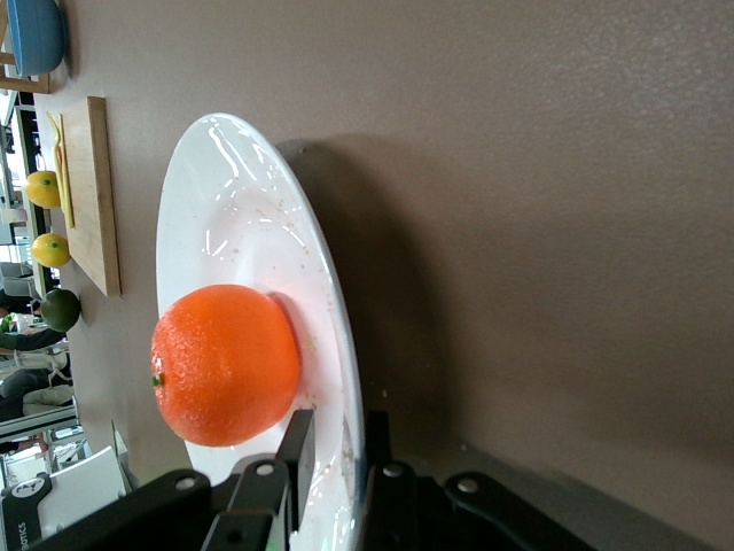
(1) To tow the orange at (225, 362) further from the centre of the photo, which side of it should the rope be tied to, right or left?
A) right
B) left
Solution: B
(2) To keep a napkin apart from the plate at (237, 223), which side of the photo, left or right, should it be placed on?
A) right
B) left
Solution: A
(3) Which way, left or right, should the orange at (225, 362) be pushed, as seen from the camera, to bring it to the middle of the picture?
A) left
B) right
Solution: B
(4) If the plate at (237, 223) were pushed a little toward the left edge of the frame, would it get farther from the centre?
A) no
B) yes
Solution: B
